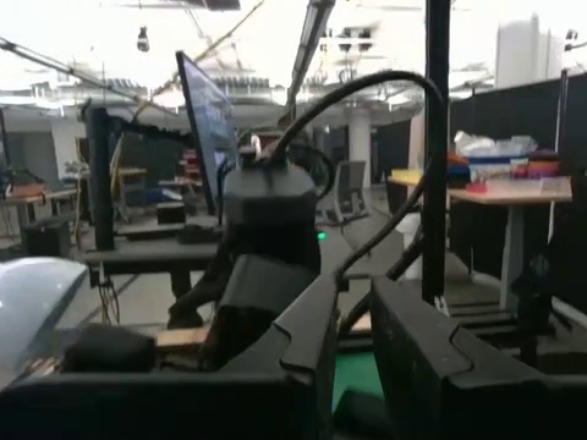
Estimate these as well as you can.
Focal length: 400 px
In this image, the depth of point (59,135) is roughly 4.80 meters.
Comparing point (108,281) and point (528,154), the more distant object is point (528,154).
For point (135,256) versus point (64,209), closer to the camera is point (135,256).
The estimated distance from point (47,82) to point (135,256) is 4.47 meters.
